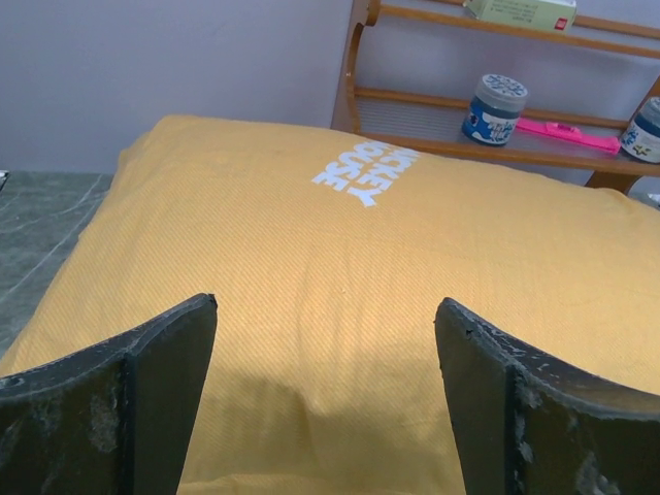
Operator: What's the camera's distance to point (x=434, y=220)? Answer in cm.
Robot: approximately 31.4 centimetres
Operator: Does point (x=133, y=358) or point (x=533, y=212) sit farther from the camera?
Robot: point (x=533, y=212)
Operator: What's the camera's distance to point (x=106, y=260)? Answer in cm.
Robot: approximately 29.2 centimetres
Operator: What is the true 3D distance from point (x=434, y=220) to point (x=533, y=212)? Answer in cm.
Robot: approximately 9.2 centimetres
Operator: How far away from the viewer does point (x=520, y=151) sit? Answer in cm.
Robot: approximately 57.5 centimetres
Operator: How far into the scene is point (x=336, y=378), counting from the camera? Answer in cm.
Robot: approximately 24.0 centimetres
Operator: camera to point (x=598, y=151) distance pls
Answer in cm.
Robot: approximately 61.3 centimetres
